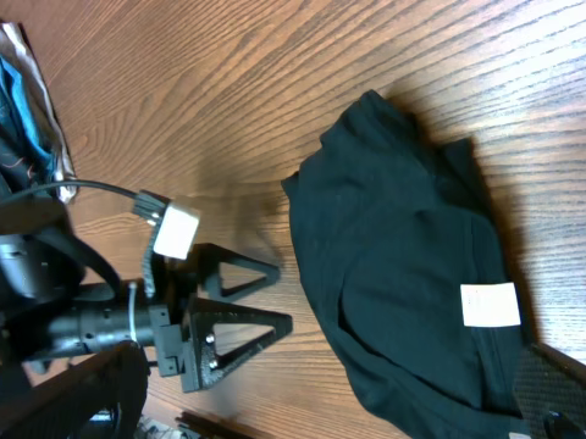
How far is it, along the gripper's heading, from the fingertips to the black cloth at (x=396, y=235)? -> 0.176 m
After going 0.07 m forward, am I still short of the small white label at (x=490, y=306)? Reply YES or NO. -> YES
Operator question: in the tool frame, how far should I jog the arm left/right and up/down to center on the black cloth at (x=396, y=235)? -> 0.044 m right and 0.056 m down
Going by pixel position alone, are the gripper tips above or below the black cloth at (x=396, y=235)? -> Below
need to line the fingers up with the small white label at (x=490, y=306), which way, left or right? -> Right
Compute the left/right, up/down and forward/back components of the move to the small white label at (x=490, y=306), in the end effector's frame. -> 0.101 m right, 0.085 m down and 0.134 m forward
